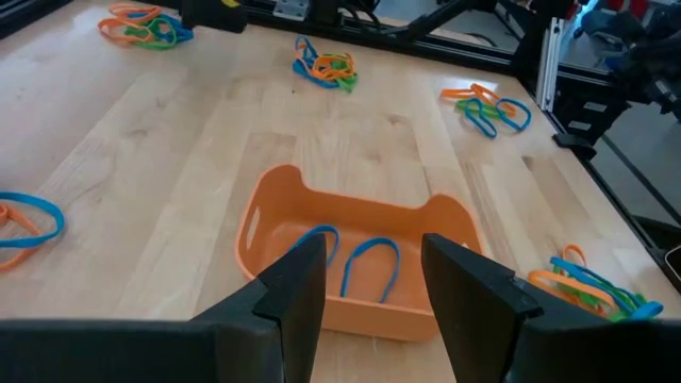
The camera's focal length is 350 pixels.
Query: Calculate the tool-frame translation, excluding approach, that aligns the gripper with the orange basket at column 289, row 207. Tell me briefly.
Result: Move the gripper 5.2 centimetres left and 4.7 centimetres down.
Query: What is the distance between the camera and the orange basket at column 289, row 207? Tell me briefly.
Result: About 27.0 centimetres.
